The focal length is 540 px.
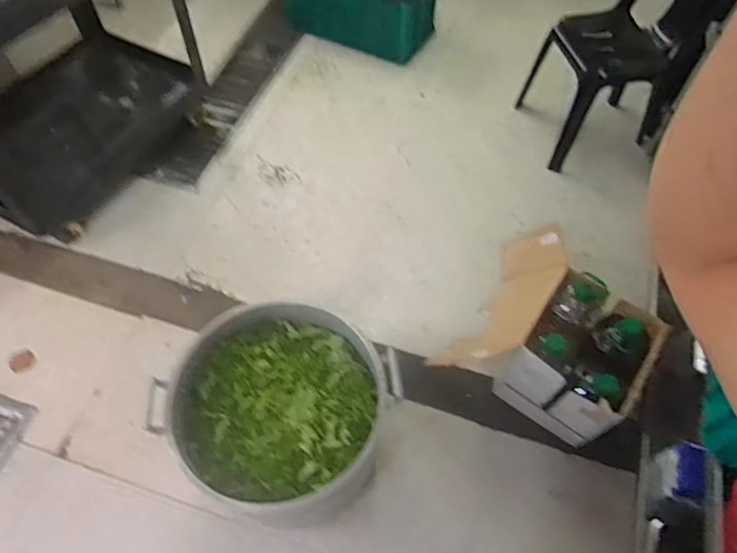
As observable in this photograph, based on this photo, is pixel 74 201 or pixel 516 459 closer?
pixel 516 459

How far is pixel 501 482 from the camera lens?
1641 mm

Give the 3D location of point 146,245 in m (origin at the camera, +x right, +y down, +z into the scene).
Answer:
(-0.862, -0.121, 2.074)

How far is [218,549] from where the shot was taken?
1.491 metres

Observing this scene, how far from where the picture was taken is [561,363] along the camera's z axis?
1459 mm

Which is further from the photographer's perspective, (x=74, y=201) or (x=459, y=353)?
(x=74, y=201)

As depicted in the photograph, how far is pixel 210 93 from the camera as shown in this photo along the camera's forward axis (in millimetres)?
2545

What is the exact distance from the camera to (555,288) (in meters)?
1.508

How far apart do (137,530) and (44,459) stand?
15.93 inches

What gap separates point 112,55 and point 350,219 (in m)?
1.359

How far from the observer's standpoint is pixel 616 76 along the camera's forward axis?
7.980 feet

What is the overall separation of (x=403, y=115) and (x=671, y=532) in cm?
199.5

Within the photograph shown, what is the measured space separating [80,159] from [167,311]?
0.832 m

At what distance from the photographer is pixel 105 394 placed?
1.765 metres

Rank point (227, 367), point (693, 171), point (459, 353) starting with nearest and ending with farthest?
point (693, 171)
point (227, 367)
point (459, 353)

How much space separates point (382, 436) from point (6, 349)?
1.332 metres

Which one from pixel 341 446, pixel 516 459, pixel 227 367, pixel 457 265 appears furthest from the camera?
pixel 457 265

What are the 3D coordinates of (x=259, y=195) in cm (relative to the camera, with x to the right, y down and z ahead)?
(-45.7, -34.1, 225.5)

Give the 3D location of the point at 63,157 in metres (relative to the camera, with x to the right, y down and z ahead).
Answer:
(-1.258, -0.492, 2.211)

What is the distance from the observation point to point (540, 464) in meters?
1.643

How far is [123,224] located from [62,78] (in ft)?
2.425

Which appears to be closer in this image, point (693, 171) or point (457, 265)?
point (693, 171)

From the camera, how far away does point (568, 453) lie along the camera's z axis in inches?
64.36
